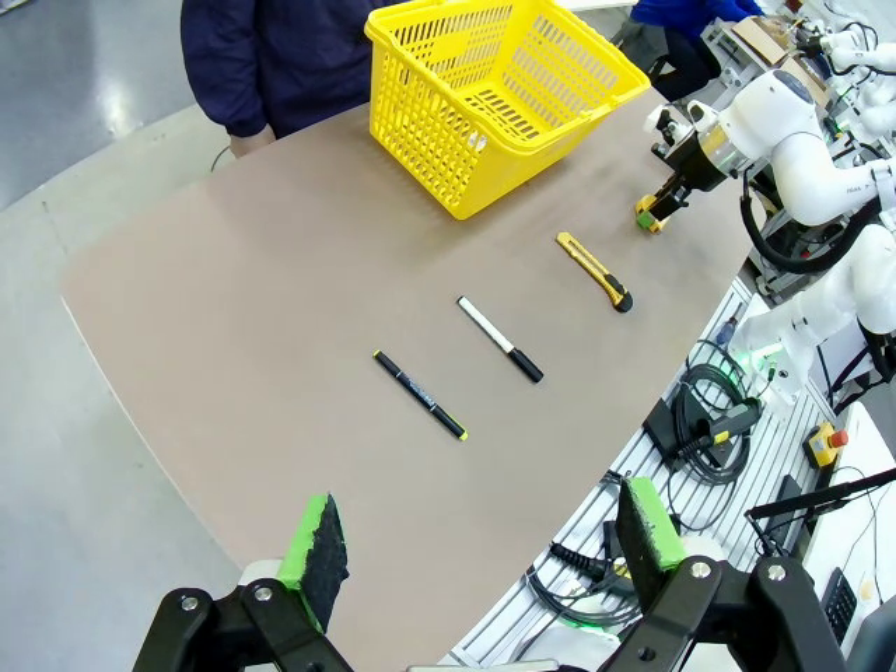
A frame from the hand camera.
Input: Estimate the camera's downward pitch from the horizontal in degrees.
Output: 60
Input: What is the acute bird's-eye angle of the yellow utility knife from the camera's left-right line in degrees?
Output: 48
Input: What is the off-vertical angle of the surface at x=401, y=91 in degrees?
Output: 9
